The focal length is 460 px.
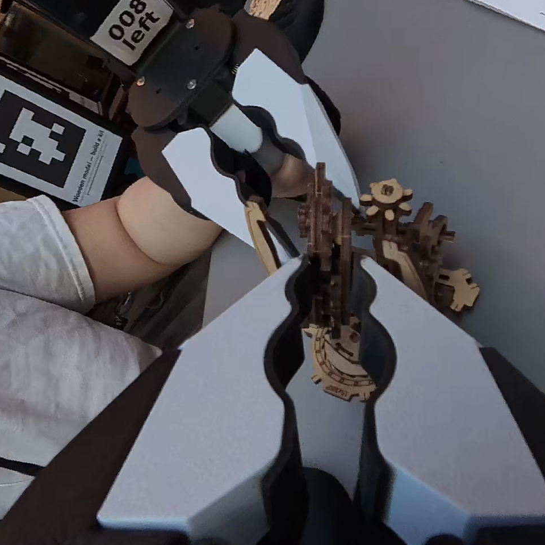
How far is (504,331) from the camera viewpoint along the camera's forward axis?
0.15 m

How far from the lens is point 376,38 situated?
326 mm

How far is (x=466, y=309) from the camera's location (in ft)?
0.56

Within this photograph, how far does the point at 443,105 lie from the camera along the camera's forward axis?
0.23 m

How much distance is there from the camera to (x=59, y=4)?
0.728 ft

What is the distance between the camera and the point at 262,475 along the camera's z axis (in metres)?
0.07

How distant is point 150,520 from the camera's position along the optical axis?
65 mm

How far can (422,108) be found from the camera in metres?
0.25

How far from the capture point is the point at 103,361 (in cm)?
44.7
